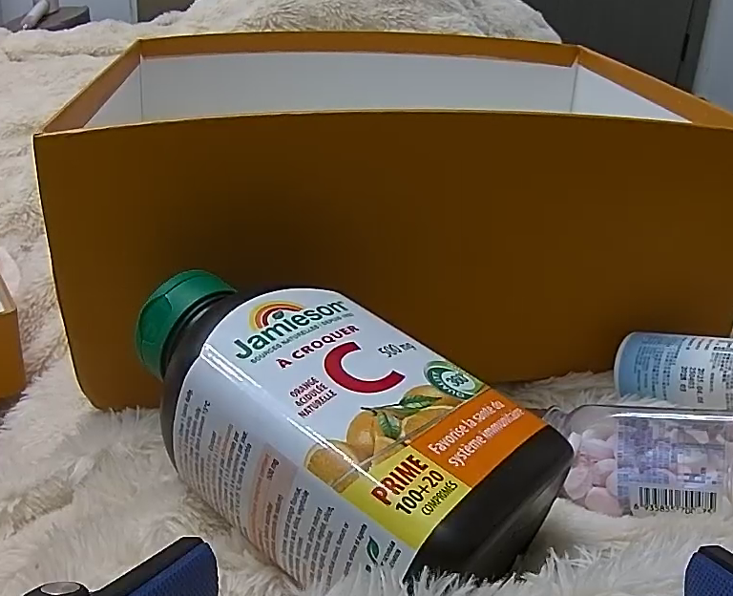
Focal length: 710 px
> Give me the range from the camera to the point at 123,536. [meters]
Approx. 0.192 m
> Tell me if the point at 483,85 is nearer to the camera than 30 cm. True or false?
False
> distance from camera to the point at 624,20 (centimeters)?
Approx. 205.1 cm
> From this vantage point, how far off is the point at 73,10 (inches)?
Approx. 68.6 in
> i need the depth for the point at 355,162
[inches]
Approx. 8.3 in
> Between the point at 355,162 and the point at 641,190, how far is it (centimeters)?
Approx. 9.8 cm
